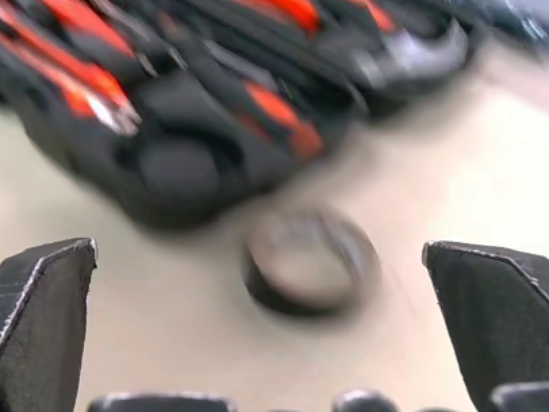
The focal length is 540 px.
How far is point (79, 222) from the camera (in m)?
0.218
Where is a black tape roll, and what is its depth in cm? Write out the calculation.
Pixel: (308, 260)
Endpoints: (245, 263), (376, 263)
Size in pixels = 376 - 245 = 131 px
Physical size ~ 5.2 cm
Distance = focal length * physical size / size in pixels = 540 * 5.2 / 131 = 21.4 cm
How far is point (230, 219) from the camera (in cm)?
23.1
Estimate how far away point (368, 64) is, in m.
0.305
